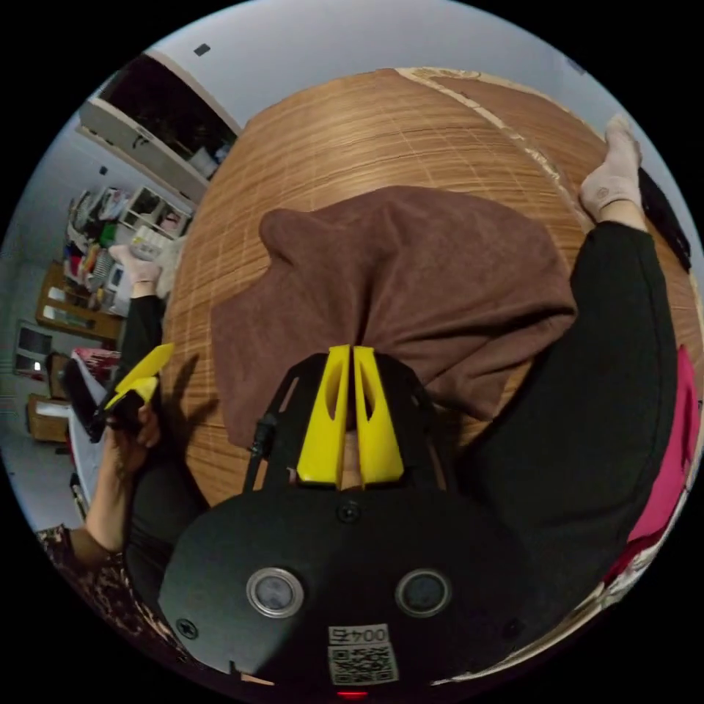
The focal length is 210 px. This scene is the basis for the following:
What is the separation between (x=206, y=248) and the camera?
39.7 centimetres

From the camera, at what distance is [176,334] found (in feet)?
1.25

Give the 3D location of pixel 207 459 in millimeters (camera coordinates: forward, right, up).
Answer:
(311, -289, -199)

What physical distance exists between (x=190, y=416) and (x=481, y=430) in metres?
0.51

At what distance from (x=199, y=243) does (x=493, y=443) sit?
2.459 ft

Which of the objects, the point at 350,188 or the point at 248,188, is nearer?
the point at 350,188

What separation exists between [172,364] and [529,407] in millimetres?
664

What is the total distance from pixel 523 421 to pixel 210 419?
0.48 meters

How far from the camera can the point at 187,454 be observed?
33.5 centimetres

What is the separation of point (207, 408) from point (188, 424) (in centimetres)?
8.9

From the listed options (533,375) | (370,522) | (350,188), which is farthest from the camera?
(350,188)

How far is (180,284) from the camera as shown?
0.41 m

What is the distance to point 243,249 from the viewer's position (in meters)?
0.34

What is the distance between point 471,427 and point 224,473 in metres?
0.41

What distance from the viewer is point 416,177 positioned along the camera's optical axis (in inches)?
10.01

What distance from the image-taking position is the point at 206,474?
0.31m

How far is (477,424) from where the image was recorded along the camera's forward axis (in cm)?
20.2

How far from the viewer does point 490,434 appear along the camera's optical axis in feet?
0.63

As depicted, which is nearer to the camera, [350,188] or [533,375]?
[533,375]

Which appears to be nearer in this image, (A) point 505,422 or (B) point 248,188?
(A) point 505,422

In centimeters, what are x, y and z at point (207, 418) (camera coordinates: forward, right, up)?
(31.6, -27.6, -11.3)

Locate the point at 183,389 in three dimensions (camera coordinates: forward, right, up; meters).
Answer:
(0.349, -0.369, -0.067)

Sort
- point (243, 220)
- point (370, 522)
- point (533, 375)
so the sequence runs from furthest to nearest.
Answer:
point (243, 220) → point (533, 375) → point (370, 522)
